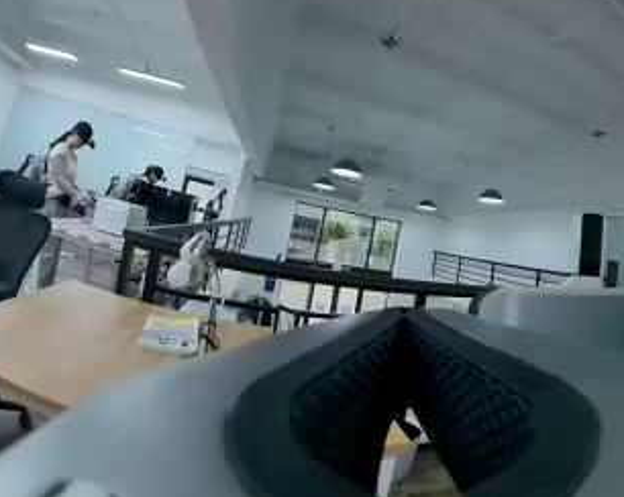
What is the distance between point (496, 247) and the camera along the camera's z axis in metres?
5.68

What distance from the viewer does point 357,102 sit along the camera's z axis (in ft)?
16.54

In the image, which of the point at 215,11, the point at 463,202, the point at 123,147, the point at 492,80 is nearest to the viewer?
the point at 215,11

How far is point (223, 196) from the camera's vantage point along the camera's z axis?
5782mm

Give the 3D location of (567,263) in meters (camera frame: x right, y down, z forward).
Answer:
(4.597, 0.574, 4.533)

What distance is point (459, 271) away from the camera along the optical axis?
620.8 cm

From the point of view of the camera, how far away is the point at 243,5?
4.891ft

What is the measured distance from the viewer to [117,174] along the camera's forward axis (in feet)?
16.68

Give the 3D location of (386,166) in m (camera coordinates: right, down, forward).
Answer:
(1.586, -1.777, 6.420)

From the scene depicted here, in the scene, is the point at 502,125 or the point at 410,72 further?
the point at 502,125

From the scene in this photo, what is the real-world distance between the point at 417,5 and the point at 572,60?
200.1 centimetres

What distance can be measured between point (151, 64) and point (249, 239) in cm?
397.8

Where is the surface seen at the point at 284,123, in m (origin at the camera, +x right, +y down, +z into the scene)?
(-0.677, -2.621, 6.326)

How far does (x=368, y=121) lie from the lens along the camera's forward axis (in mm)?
5678

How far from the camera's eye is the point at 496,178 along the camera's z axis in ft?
18.15

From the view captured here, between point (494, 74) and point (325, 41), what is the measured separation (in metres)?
2.34

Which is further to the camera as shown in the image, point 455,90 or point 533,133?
point 533,133

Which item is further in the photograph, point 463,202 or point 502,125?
point 463,202

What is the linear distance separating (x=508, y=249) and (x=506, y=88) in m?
3.47

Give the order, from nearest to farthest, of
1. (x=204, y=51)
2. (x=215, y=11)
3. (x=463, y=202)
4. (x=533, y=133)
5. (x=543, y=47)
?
(x=215, y=11)
(x=204, y=51)
(x=543, y=47)
(x=533, y=133)
(x=463, y=202)

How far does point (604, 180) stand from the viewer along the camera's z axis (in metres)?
3.62

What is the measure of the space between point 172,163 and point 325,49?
11.101 feet

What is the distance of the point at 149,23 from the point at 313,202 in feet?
14.47
